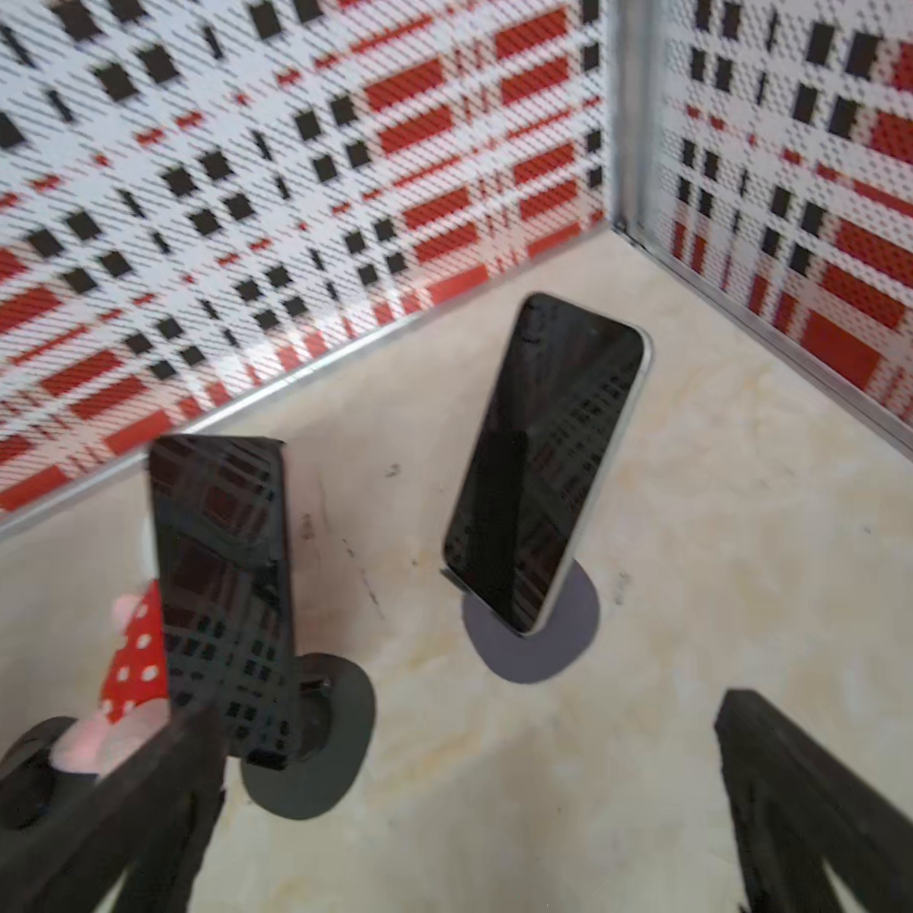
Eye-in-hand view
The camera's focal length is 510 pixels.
Between the grey stand located at (299,790) and the phone located at (567,385), the closer to the fingers is the phone.
Along the gripper's pointing direction, the plush toy located at (101,743) lies ahead of the fingertips by 0.104 metres.
From the hand's current position, the plush toy located at (101,743) is to the left.
From the wrist cam's viewpoint, getting the tool on the plush toy located at (101,743) means going down.
